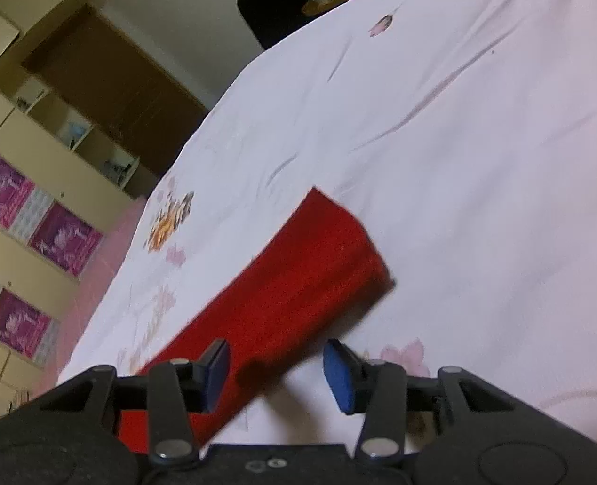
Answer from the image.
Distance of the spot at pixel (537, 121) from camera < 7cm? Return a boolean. False
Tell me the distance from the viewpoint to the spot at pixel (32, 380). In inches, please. Roughly 79in
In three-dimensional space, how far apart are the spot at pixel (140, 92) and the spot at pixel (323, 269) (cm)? Roughly 339cm
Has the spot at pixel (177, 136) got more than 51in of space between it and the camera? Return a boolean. True
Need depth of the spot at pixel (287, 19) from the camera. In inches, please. Roughly 72in
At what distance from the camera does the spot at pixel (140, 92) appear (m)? Roughly 2.87m
